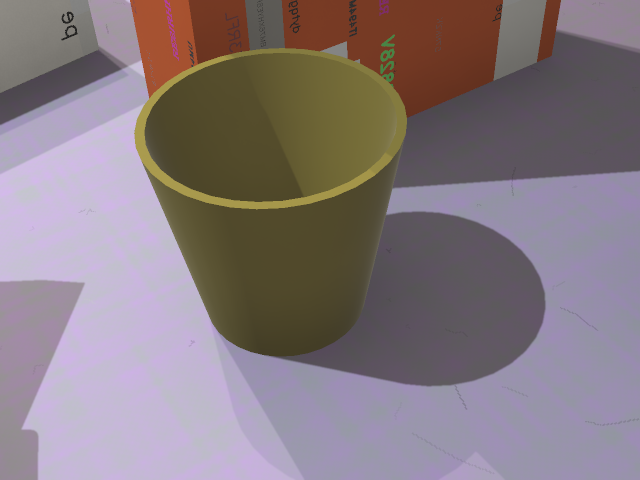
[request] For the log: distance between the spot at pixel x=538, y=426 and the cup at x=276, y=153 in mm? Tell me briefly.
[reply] 128 millimeters or so.
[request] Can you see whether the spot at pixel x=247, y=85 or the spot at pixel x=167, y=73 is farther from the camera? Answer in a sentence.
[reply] The farther one is the spot at pixel x=167, y=73.
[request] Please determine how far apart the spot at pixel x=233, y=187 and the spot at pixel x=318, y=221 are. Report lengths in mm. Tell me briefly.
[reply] ~79 millimeters
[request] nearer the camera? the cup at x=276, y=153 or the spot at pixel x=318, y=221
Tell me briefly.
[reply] The spot at pixel x=318, y=221, by the look of it.
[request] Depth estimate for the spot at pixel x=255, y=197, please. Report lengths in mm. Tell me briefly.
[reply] Around 322 millimeters.
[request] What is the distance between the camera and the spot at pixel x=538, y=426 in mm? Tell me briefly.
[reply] Roughly 274 millimeters.
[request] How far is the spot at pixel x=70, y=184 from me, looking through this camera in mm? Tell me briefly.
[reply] 369 millimeters, roughly.
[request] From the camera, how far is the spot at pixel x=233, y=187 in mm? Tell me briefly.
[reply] Somewhere near 316 millimeters.
